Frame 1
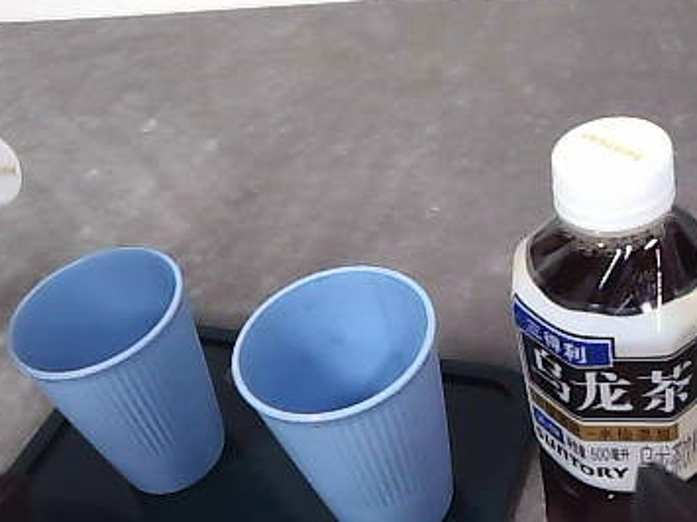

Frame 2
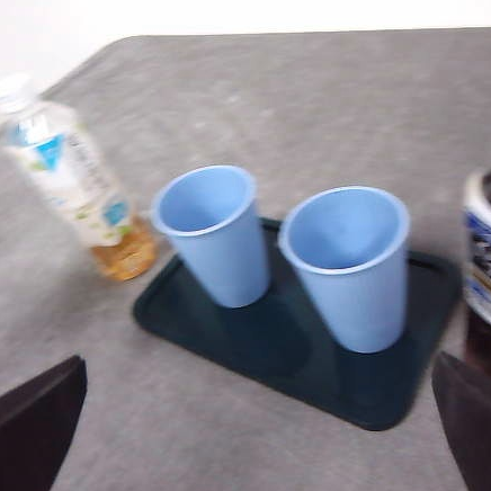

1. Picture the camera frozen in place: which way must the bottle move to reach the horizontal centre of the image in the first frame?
left
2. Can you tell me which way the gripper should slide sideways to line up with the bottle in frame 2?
left
